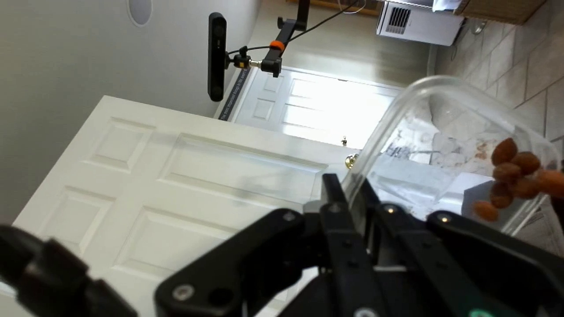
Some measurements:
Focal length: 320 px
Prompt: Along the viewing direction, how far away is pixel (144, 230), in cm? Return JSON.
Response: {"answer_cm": 108.5}

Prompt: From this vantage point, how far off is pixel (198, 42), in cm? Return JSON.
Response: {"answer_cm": 269.0}

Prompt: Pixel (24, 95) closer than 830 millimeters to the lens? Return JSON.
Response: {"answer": false}

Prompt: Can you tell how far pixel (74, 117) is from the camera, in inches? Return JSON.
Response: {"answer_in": 64.2}

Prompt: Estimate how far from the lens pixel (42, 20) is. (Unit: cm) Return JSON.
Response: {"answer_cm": 135.1}

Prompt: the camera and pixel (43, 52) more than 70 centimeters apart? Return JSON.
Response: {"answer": true}

